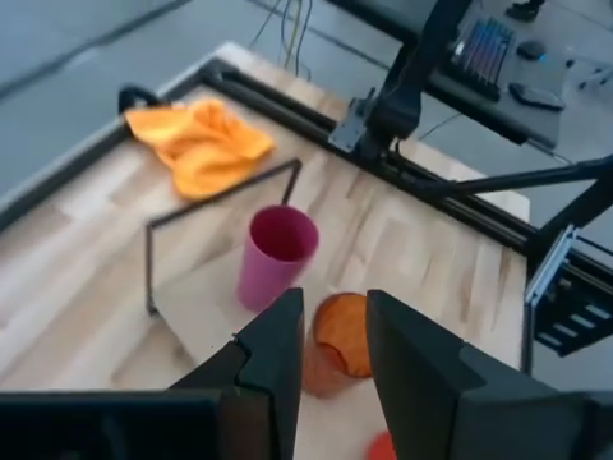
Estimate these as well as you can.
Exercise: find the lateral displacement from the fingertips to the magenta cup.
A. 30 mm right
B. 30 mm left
B. 30 mm left
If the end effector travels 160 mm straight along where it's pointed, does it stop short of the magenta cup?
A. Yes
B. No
A. Yes
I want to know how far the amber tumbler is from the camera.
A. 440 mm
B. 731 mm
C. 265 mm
A. 440 mm
